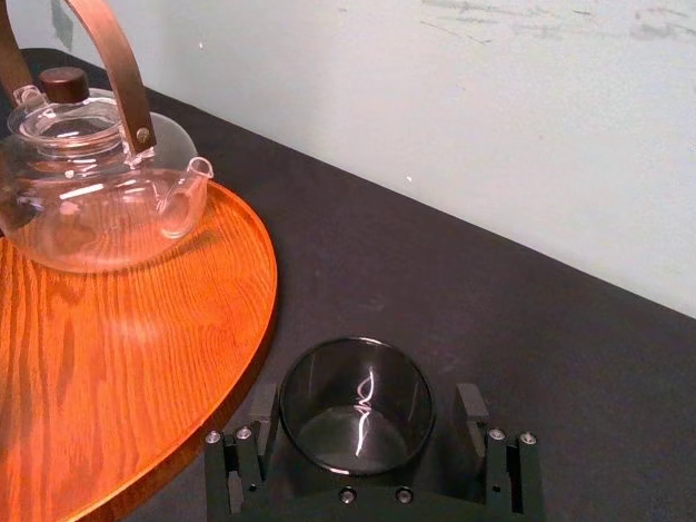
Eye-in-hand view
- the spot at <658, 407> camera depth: 25.4 centimetres
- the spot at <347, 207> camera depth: 40.3 centimetres
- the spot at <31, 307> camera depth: 28.8 centimetres
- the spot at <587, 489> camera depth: 21.6 centimetres
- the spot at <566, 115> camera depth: 31.0 centimetres
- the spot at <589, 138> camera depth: 30.8 centimetres
